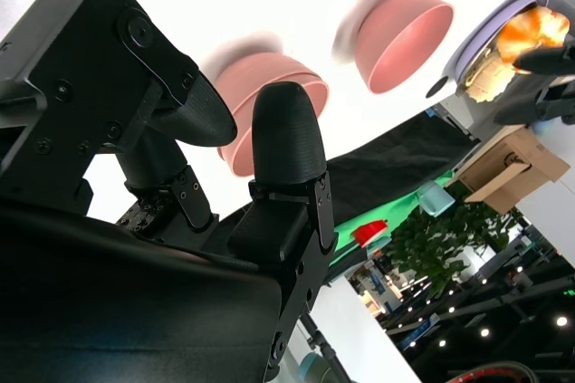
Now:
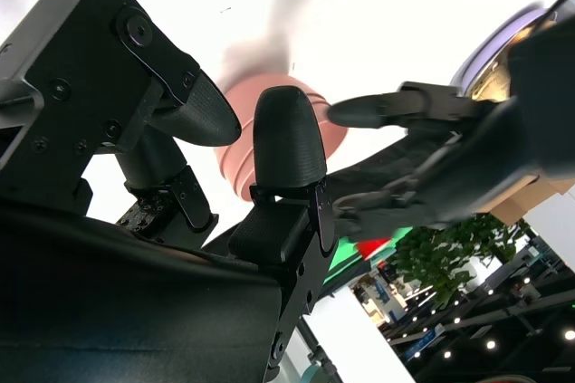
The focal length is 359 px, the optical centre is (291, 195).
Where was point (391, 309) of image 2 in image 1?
[387, 300]
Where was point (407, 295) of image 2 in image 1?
[402, 286]
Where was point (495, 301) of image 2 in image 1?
[489, 290]
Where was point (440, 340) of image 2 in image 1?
[435, 330]
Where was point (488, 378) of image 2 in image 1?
[482, 366]
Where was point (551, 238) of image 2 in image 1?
[544, 226]
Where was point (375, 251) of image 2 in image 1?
[371, 238]
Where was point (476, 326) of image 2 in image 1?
[470, 315]
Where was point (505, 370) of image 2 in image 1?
[499, 357]
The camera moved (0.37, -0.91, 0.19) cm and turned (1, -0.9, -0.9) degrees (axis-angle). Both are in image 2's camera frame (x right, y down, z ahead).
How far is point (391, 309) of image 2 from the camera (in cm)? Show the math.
Match in image 1: (387, 300)
Lens distortion: small
Without the rotation = (387, 300) rotated by (-1, 0.9, 0.9) degrees = (392, 309)
Shift in x = 392 − 391 = 1 px, too small to triangulate
Depth by eye ≈ 535.4 cm
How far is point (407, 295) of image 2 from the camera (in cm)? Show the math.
Match in image 1: (402, 286)
Lens distortion: small
Without the rotation = (402, 286) rotated by (-1, 0.9, 0.9) degrees = (407, 295)
Shift in x = 407 − 407 = 0 px, too small to triangulate
Depth by eye ≈ 530.9 cm
